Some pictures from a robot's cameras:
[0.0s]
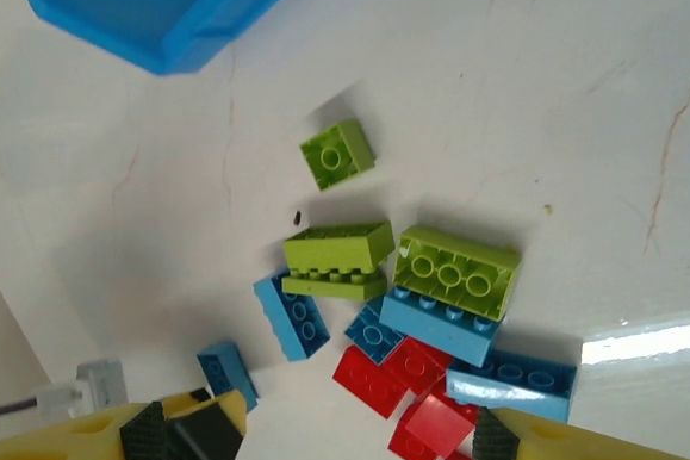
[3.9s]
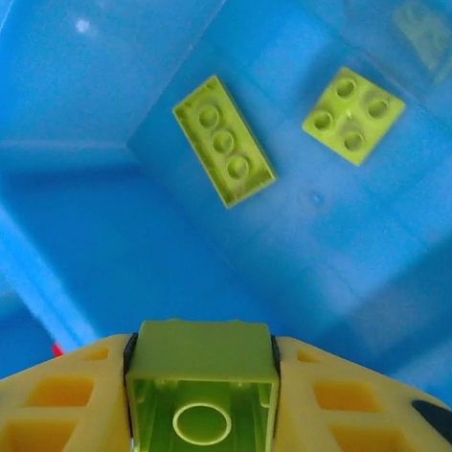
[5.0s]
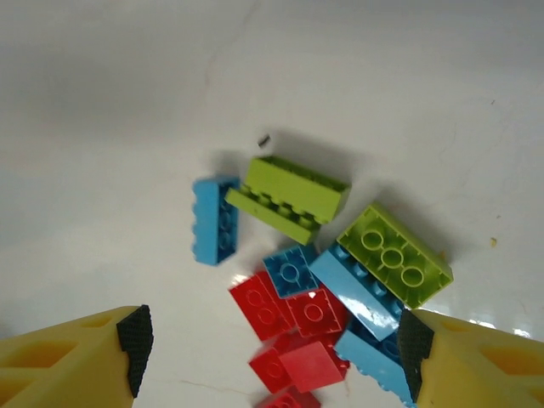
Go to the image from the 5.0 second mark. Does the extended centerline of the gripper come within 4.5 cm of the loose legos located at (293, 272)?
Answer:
no
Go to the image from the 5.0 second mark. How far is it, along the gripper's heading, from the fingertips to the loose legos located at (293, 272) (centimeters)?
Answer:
12.1 cm
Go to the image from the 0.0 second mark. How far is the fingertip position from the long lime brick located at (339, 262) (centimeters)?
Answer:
19.3 cm
